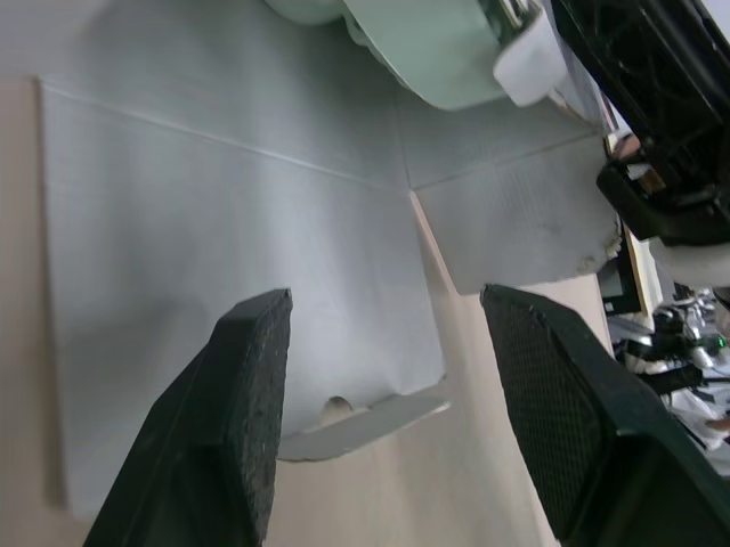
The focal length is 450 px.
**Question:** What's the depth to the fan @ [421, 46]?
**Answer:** about 109mm

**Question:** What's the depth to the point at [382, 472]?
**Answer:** about 158mm

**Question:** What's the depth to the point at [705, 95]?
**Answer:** about 121mm

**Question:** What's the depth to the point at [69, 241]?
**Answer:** about 90mm

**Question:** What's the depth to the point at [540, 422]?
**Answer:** about 75mm

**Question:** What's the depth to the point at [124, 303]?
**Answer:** about 96mm

